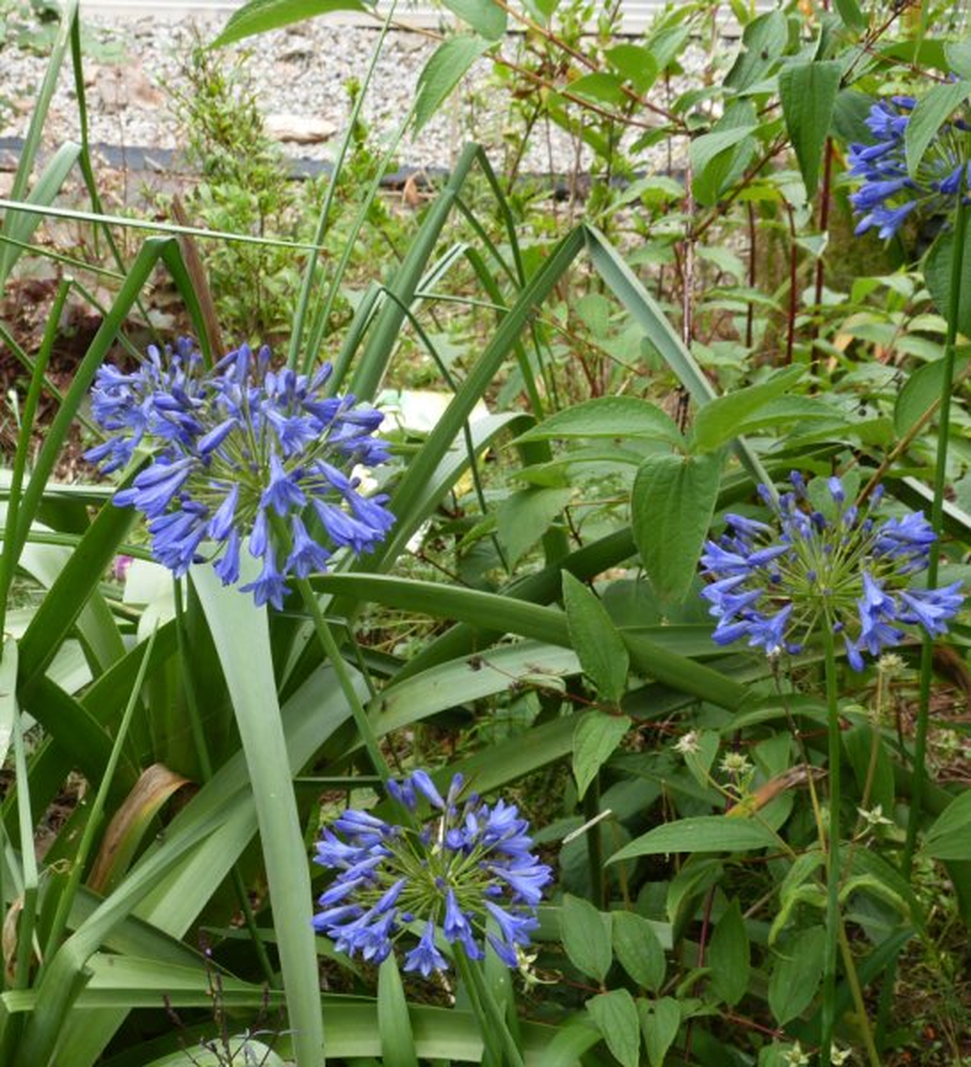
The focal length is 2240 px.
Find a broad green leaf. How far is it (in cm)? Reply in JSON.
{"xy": [658, 331], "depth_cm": 137.4}
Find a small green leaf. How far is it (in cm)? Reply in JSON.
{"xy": [701, 836], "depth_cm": 116.7}
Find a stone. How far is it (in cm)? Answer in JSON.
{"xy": [299, 128], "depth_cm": 368.6}
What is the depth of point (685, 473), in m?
1.21
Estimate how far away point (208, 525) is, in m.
1.07
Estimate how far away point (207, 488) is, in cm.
110.4
